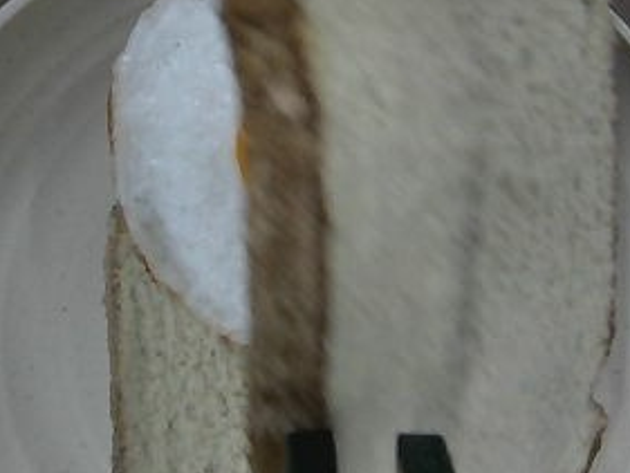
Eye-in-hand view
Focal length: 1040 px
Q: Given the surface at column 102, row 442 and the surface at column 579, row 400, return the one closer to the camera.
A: The surface at column 579, row 400
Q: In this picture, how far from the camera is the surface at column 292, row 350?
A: ~6.5in
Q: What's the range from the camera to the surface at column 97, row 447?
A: ~9.5in
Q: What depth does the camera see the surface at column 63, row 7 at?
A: ~8.6in
